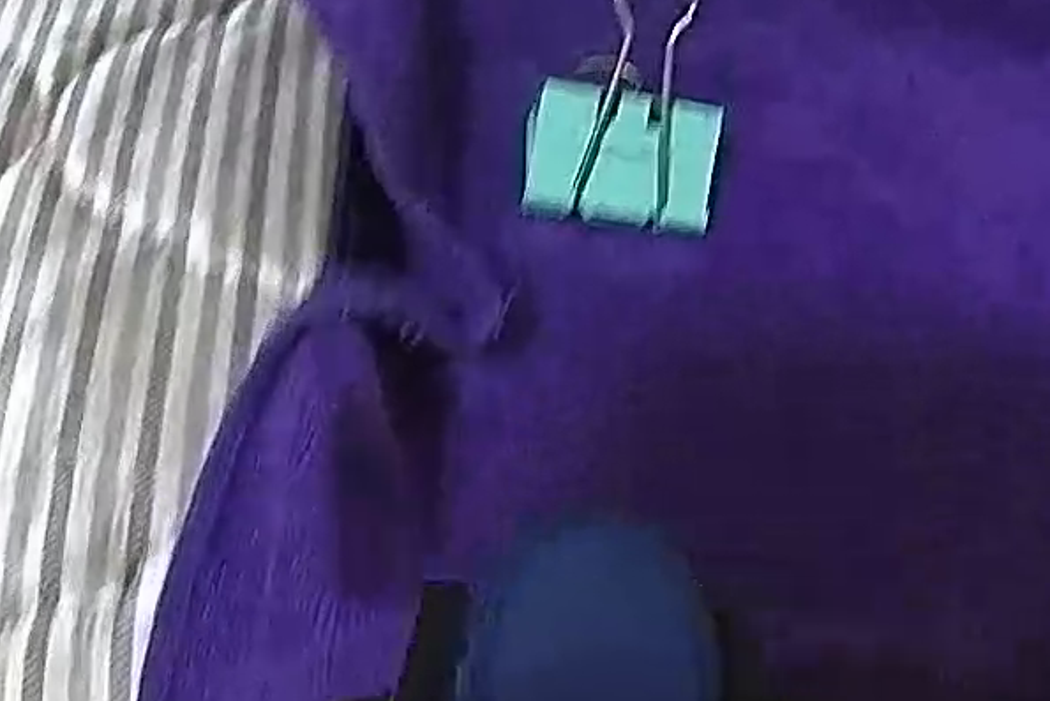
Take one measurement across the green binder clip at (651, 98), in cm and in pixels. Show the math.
Actual size ≈ 3.9 cm
Endpoints: (545, 84), (717, 107)
Apparent size = √((717 - 545)² + (107 - 84)²) = 174 px
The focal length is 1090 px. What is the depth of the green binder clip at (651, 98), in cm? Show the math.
Depth = focal length · actual size / apparent size = 1090 · 3.9 / 174 = 24.4 cm
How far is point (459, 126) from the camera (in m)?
0.240
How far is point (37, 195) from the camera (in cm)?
21.9
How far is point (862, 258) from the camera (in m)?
0.250
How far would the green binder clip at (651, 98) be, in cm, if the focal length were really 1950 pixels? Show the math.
Depth = focal length · actual size / apparent size = 1950 · 3.9 / 174 = 43.7 cm
